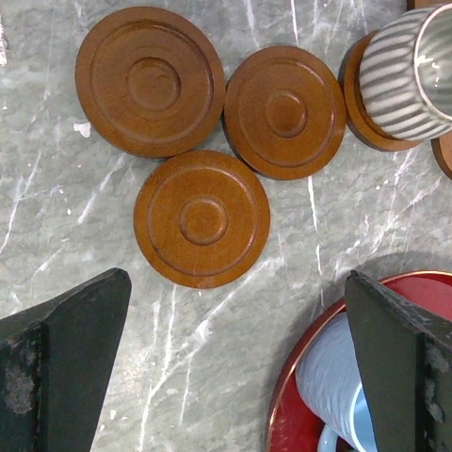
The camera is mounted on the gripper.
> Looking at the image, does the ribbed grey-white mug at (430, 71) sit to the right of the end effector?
yes
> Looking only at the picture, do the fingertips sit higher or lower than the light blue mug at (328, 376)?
higher
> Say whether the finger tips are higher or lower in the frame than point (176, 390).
higher
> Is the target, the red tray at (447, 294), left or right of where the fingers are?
right
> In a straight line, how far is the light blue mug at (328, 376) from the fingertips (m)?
0.203
